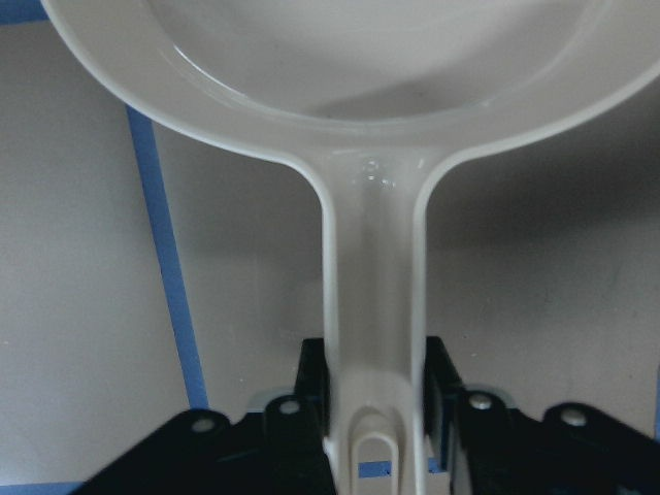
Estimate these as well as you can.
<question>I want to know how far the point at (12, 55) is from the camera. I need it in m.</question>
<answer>around 0.203 m</answer>
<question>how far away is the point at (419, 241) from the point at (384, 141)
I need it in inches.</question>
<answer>around 1.6 in</answer>
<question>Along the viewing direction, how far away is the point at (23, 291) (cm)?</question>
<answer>around 23.2 cm</answer>
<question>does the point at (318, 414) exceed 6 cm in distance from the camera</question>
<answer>yes</answer>
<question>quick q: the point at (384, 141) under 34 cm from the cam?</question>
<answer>yes</answer>
